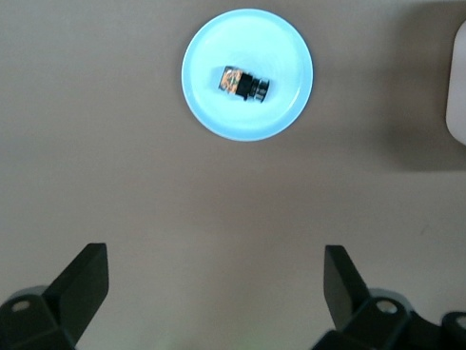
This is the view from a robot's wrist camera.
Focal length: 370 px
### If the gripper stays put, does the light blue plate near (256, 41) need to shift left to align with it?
yes

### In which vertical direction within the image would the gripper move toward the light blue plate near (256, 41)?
up

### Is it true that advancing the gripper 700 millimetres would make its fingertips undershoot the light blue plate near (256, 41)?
no

